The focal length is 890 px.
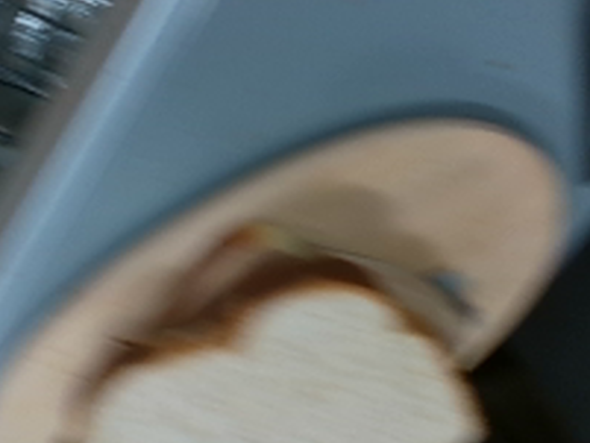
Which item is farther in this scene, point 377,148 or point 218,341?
point 377,148

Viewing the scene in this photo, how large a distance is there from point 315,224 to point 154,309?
55mm

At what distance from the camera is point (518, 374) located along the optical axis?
12.85 inches

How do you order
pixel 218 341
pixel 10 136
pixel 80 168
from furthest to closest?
pixel 10 136, pixel 80 168, pixel 218 341

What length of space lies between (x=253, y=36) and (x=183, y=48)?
2.0cm

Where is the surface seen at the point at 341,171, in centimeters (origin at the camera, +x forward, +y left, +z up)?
(26.3, -1.4, 1.5)

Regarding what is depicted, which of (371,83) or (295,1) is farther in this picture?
(371,83)

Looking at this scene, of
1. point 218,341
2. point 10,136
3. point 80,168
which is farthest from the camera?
point 10,136

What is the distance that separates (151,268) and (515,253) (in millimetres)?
123

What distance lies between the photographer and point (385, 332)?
0.808 feet

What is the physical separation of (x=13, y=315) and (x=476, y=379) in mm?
166

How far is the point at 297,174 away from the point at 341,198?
1.7 cm

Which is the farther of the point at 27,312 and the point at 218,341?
the point at 27,312

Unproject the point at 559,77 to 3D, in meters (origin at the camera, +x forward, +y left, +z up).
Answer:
(0.284, -0.084, 0.046)

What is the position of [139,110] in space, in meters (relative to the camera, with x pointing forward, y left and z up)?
(0.254, 0.044, 0.032)

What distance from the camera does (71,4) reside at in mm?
399

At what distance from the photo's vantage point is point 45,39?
40.4 cm

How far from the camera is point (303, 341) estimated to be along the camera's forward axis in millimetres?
242

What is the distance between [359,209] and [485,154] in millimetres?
43

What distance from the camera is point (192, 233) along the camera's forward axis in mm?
263

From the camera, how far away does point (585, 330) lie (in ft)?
1.615

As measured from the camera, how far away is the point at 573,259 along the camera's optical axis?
1.691ft

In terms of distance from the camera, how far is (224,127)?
26.3cm
